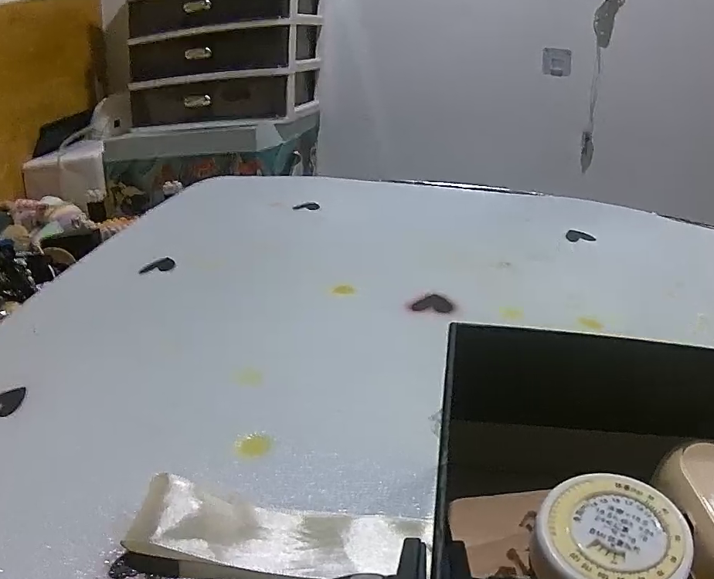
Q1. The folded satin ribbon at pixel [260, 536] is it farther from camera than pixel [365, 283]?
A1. no

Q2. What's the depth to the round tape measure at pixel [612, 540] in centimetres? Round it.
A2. 14 centimetres

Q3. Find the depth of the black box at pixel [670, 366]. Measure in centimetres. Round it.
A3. 19 centimetres

